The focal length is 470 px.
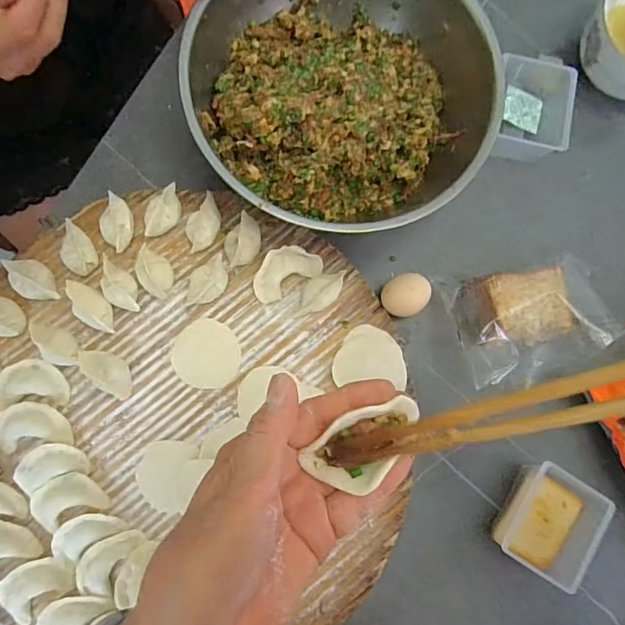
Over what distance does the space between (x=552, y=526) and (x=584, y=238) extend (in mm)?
285

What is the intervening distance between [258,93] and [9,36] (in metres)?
0.196

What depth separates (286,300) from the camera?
17.44 inches

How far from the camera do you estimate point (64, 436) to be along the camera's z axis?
0.387 m

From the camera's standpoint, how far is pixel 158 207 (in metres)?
0.414

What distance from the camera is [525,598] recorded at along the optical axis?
443 millimetres

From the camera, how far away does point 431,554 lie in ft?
1.448

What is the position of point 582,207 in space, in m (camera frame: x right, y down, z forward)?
(0.277, -0.108, 0.514)

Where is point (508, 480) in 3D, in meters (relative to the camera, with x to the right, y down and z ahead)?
(0.187, 0.164, 0.462)

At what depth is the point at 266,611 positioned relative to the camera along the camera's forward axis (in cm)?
18.4

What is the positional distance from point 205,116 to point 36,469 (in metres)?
0.341

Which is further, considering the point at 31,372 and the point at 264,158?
the point at 264,158

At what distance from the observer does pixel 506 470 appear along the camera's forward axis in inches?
18.22

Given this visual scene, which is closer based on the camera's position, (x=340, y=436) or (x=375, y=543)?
(x=340, y=436)

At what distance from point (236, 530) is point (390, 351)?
0.286 meters

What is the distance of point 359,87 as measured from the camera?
43.9 cm

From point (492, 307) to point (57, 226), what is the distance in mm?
415

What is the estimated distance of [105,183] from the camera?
0.452m

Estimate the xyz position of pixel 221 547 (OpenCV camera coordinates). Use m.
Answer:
(-0.036, 0.090, 0.172)

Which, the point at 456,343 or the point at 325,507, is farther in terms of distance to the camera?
the point at 456,343

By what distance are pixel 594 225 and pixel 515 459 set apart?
0.255 meters

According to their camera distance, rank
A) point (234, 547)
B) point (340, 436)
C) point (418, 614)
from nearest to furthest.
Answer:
point (234, 547), point (340, 436), point (418, 614)

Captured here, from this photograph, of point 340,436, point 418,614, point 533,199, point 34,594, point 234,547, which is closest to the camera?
point 234,547
